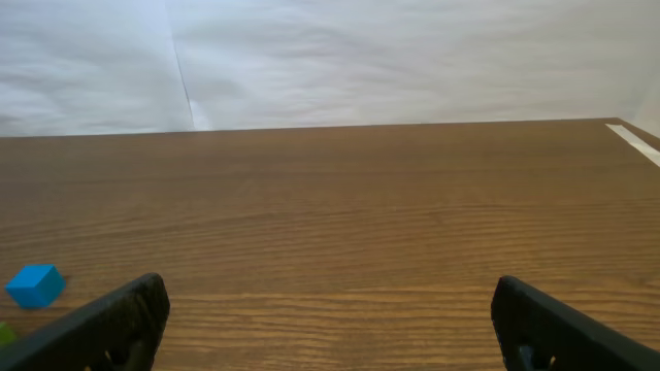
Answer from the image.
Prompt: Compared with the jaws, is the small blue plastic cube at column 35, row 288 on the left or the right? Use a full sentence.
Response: Horizontally, the small blue plastic cube at column 35, row 288 is offset from the gripper to the left.

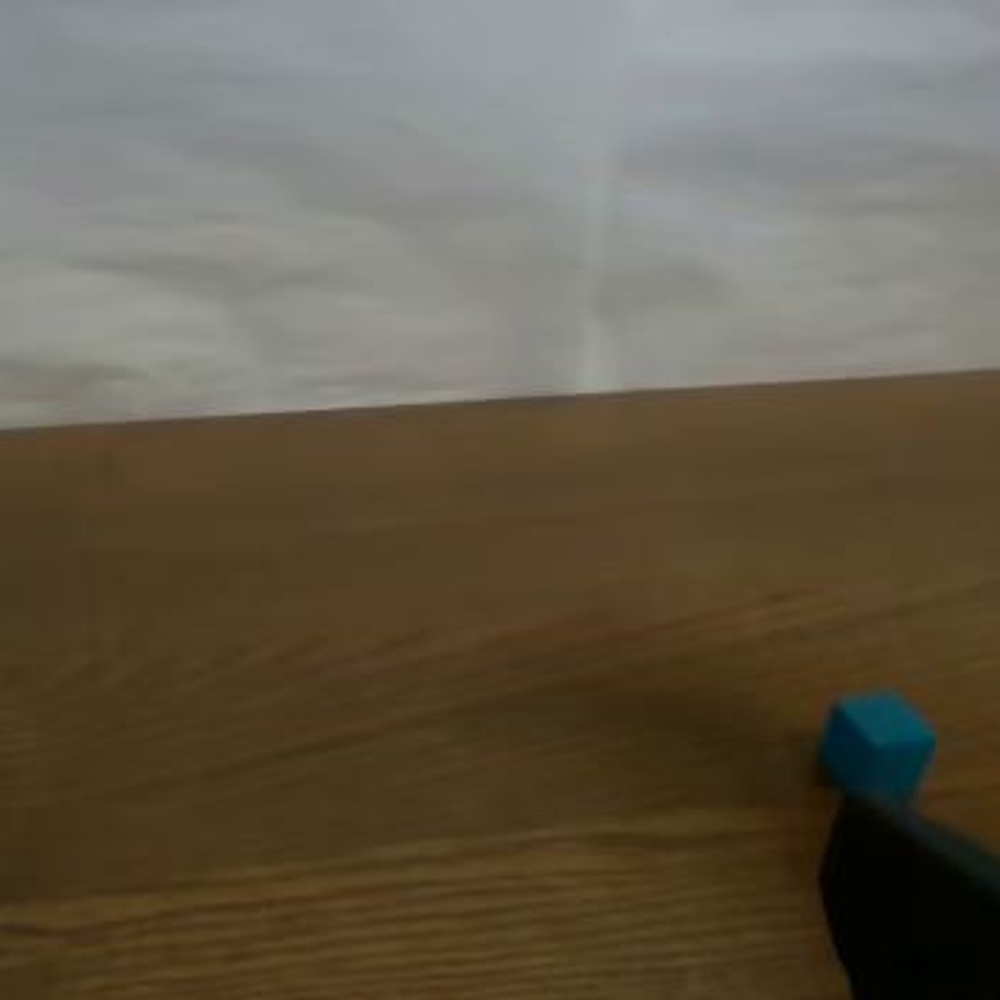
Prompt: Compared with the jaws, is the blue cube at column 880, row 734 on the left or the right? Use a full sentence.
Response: Horizontally, the blue cube at column 880, row 734 is offset from the gripper to the right.

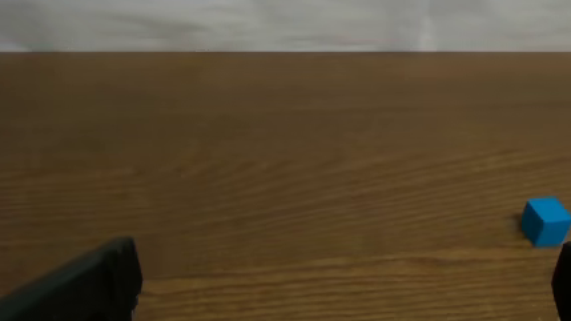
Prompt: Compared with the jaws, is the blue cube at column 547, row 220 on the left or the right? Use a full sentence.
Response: Horizontally, the blue cube at column 547, row 220 is offset from the gripper to the right.

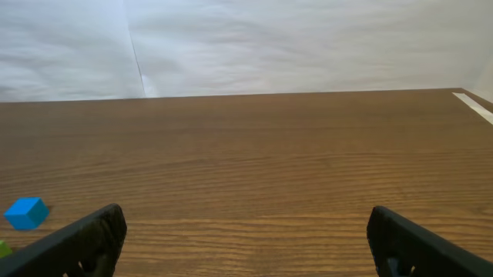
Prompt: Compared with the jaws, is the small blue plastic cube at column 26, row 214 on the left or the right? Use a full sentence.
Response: Horizontally, the small blue plastic cube at column 26, row 214 is offset from the gripper to the left.

